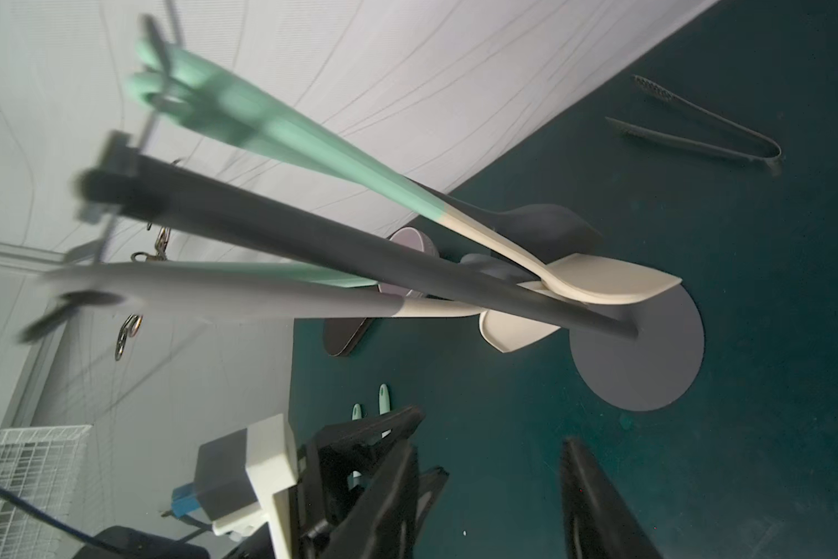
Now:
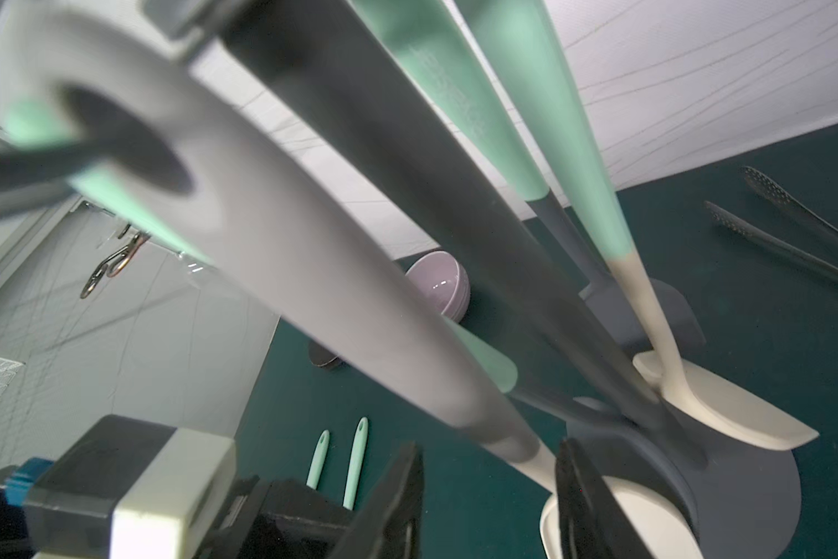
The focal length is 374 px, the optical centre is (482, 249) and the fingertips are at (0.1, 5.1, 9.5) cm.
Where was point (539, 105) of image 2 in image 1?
[327, 162]
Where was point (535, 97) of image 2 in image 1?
[322, 162]
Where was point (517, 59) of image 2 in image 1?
[296, 148]
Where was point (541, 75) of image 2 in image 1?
[317, 151]
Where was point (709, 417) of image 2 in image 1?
[579, 298]
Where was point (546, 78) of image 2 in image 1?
[322, 152]
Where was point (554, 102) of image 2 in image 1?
[335, 158]
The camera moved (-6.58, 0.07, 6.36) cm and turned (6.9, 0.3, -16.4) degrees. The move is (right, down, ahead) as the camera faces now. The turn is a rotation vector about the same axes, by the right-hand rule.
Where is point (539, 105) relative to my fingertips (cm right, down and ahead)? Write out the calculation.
Same point in image 1: (327, 162)
Lens distortion: small
Corrected for the turn = (327, 162) rotated by (-6.9, -0.3, 16.4) degrees = (353, 169)
Disparity in x = 353 - 539 = -186 px
Pixels from centre = 353 - 482 = -129 px
Depth = (focal length × move right - pixels from centre × move ahead) / disparity = (374 × (-6.58) - (-129) × 6.36) / (-186) = (-2460.92 - (-820.44)) / (-186) = -1640.48 / (-186) = 8.8 cm
Right of the camera ≈ 1.3 cm
Down from the camera ≈ -3.2 cm
From the fingertips = (right, down, depth) - fingertips = (1.3, -3.2, 8.8) - (0.1, 5.1, 9.5) = (1.2, -8.3, -0.7) cm
Between the fingers? no
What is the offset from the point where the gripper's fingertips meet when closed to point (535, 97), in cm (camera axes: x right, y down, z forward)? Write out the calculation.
Same point in image 1: (322, 162)
Lens distortion: small
Corrected for the turn = (322, 162) rotated by (-6.9, -0.3, 16.4) degrees = (348, 167)
Disparity in x = 348 - 535 = -187 px
Pixels from centre = 348 - 482 = -134 px
Depth = (focal length × move right - pixels from centre × move ahead) / disparity = (374 × (-6.58) - (-134) × 6.36) / (-187) = (-2460.92 - (-852.24)) / (-187) = -1608.68 / (-187) = 8.6 cm
Right of the camera ≈ 1.2 cm
Down from the camera ≈ -3.3 cm
From the fingertips = (right, down, depth) - fingertips = (1.2, -3.3, 8.6) - (0.1, 5.1, 9.5) = (1.1, -8.4, -0.9) cm
Between the fingers? no
